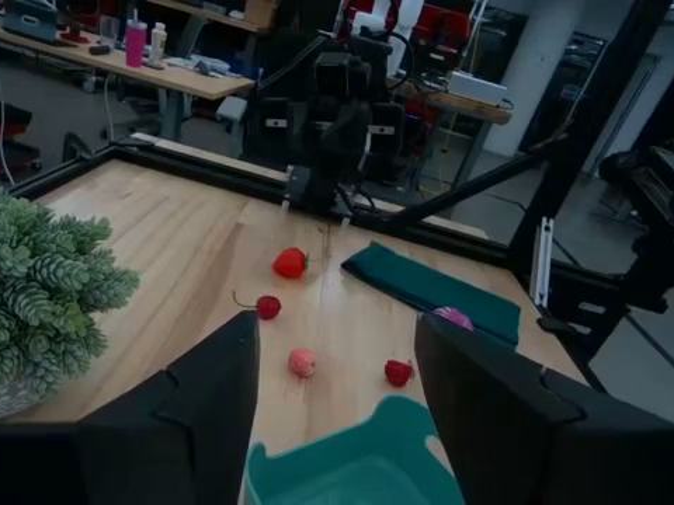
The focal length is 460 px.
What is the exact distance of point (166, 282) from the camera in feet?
1.568

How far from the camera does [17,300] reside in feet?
0.778

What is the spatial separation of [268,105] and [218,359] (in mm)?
564

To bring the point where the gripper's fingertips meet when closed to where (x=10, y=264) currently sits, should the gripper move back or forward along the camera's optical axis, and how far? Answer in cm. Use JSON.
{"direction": "forward", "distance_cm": 12.6}

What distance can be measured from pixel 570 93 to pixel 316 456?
5594mm

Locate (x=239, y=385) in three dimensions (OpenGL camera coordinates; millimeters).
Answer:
(-18, -24, -80)

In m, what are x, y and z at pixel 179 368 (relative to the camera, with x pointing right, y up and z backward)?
(-0.026, -0.019, -0.073)

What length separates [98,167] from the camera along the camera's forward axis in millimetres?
700

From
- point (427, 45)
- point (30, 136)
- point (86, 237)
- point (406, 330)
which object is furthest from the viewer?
point (427, 45)

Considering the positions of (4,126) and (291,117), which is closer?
(291,117)

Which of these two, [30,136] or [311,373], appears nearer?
[311,373]

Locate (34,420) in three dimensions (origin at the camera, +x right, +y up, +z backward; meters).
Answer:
(-0.205, -0.114, -0.288)

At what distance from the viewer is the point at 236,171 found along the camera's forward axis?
2.710 ft

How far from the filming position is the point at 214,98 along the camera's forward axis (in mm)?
2007

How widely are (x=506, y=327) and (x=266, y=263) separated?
32.4 centimetres

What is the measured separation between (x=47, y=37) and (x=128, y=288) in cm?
230.8

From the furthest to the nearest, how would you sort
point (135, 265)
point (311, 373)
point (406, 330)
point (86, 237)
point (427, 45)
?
point (427, 45)
point (406, 330)
point (135, 265)
point (311, 373)
point (86, 237)

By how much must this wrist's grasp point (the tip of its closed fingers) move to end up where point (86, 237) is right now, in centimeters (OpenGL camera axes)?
(-17.1, 3.1, -18.5)

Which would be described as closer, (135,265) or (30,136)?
(135,265)

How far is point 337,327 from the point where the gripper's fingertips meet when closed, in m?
0.403

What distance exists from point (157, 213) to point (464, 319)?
422 millimetres

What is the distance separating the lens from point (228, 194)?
764 mm

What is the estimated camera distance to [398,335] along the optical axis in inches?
21.00

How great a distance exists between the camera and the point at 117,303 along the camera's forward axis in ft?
0.945

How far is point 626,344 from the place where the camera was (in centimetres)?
284.5

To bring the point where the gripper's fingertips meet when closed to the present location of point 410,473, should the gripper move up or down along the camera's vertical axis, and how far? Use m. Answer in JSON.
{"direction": "down", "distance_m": 0.143}

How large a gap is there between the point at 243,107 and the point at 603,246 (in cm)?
327.0
